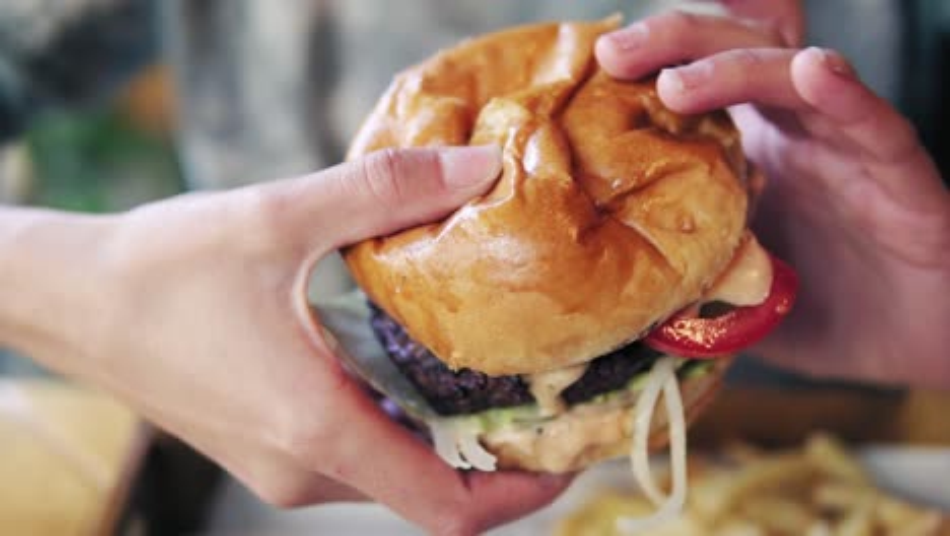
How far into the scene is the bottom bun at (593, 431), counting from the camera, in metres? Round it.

About 0.43 m.

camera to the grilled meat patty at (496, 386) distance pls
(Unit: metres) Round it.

Roughly 0.43 m from the viewpoint.

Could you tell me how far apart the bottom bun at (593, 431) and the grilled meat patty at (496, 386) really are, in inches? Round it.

Roughly 1 in.

